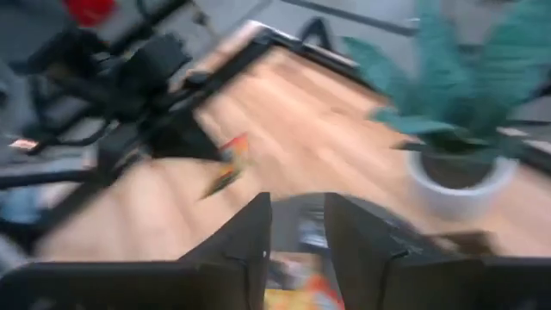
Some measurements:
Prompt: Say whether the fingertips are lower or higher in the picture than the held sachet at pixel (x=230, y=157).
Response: The fingertips are lower in the picture.

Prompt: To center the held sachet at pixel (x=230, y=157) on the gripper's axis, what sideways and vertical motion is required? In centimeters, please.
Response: Go 5.9 cm to the left and 5.4 cm down.

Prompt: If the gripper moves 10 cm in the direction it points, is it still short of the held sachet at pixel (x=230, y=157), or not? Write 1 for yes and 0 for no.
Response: 1

